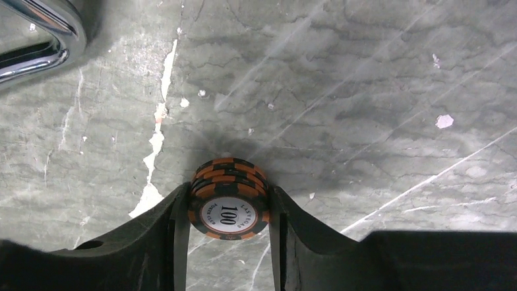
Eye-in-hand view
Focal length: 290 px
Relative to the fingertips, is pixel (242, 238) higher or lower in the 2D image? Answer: lower
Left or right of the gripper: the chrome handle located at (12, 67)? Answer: left
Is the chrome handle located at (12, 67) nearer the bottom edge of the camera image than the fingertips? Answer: no
